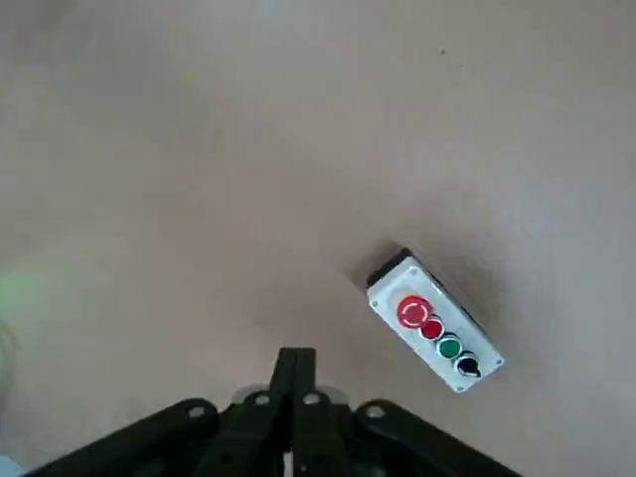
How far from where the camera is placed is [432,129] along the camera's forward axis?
44.4cm

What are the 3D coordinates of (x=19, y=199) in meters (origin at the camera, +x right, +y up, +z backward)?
(-0.395, 0.059, -0.502)

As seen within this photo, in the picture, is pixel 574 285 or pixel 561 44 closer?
pixel 561 44

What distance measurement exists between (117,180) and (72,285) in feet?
0.57

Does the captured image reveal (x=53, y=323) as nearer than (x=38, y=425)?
Yes

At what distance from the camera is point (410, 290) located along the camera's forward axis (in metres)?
0.43

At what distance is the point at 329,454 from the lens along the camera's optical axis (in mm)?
79

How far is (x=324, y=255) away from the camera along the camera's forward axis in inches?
19.66

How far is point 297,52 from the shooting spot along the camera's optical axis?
42.9 centimetres

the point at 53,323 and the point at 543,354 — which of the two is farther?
the point at 53,323

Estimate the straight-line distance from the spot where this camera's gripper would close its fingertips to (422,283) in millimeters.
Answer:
302

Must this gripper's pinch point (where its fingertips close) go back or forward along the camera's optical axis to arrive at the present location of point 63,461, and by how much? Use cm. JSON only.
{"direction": "back", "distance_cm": 7.3}

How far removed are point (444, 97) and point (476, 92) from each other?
0.115 ft

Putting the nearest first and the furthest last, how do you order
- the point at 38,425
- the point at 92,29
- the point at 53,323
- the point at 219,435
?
the point at 219,435, the point at 92,29, the point at 53,323, the point at 38,425

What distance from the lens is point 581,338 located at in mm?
510

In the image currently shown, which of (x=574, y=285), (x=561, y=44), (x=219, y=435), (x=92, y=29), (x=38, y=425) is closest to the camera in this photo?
(x=219, y=435)

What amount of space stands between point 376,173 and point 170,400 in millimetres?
454

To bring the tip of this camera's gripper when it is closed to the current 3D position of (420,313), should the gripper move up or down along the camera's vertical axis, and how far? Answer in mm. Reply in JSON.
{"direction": "down", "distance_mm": 25}

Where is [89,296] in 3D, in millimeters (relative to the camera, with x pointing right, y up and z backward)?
(-323, -74, -539)

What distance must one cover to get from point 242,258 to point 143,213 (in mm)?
141

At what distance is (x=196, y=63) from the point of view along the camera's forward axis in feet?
1.44

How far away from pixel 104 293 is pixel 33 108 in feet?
0.82

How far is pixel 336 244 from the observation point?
0.49 metres

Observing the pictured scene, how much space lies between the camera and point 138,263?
1.702ft

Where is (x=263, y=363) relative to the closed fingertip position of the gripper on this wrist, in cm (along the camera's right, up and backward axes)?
(-7.2, -12.0, -39.6)

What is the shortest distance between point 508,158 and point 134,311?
52.8 cm

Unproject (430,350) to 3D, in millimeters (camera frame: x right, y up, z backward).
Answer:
(126, -121, -436)
